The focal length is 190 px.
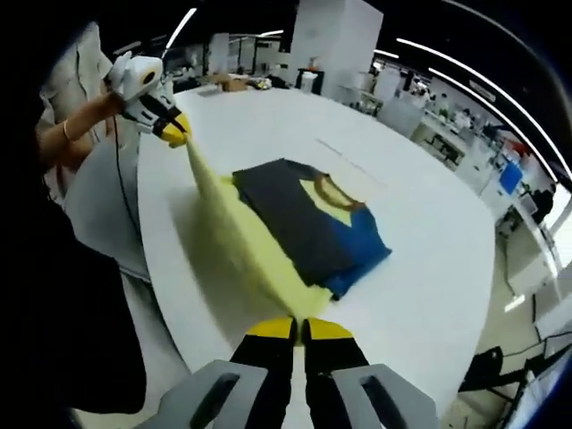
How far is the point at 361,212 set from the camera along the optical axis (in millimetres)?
382

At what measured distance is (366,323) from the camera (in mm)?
247

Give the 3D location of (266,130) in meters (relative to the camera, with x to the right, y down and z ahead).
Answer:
(-0.101, -0.344, 0.594)

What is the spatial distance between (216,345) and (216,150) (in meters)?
0.490

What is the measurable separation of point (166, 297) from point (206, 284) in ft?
0.233

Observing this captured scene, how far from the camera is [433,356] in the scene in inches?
8.14

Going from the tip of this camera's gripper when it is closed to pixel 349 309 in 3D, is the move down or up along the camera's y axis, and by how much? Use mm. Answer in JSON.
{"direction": "down", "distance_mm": 65}

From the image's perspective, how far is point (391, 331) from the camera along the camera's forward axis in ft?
0.785

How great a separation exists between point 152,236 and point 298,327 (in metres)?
0.331

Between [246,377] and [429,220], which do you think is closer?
[246,377]

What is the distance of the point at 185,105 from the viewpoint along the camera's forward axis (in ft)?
2.710

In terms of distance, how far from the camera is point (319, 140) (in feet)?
1.928

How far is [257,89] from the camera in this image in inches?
42.74

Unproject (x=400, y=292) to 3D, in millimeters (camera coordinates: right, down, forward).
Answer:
(184, 111, 284)

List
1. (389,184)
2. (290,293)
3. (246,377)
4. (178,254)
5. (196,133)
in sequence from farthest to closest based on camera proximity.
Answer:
(196,133), (389,184), (178,254), (290,293), (246,377)

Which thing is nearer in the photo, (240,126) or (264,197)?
(264,197)

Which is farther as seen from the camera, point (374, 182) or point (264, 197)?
point (374, 182)

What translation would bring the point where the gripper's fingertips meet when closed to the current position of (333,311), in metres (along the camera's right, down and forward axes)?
(0.044, 0.064, 0.127)

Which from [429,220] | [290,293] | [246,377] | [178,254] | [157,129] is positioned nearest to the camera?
[246,377]

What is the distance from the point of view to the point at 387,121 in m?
1.553

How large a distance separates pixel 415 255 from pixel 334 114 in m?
0.818

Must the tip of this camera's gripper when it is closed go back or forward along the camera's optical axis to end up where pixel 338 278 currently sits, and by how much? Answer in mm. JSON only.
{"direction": "forward", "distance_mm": 155}

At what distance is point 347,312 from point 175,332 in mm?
253

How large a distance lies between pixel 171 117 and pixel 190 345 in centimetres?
34.3

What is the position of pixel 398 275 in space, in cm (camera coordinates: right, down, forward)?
(18.7, 8.4, 30.4)

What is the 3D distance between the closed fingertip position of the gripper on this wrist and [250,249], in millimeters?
63

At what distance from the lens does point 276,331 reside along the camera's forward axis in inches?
3.58
